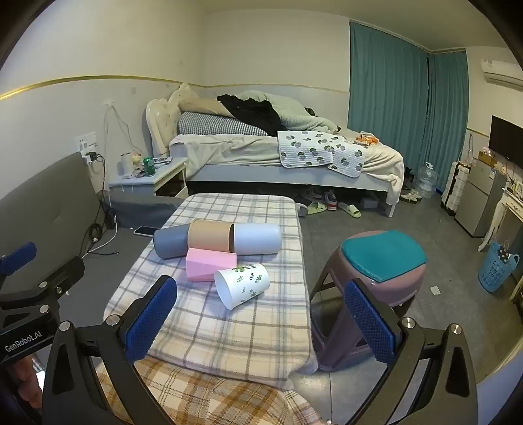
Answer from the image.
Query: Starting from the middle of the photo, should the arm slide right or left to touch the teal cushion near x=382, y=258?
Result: right
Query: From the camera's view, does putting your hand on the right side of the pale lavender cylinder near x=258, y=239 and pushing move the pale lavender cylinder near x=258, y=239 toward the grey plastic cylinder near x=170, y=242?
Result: yes
